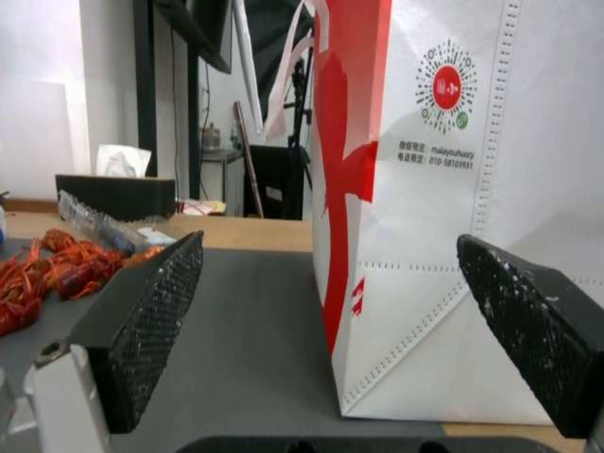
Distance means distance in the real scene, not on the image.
Pixel (x=152, y=128) lies at a distance from pixel (x=141, y=36) of about 0.195 meters.
Pixel (x=479, y=68) lies at a distance from pixel (x=563, y=86) of about 0.057 meters.
Pixel (x=574, y=388) lies at a distance from pixel (x=257, y=301) of about 0.364 meters.
In this image, the depth of pixel (x=257, y=301) is roughly 0.410 meters.
From the camera's viewpoint, the closer of pixel (x=479, y=68) and pixel (x=141, y=36) is pixel (x=479, y=68).
Depth-wise, of pixel (x=152, y=128) and pixel (x=574, y=388), the nearer is pixel (x=574, y=388).
Pixel (x=461, y=182) is at a depth of 0.206 meters.
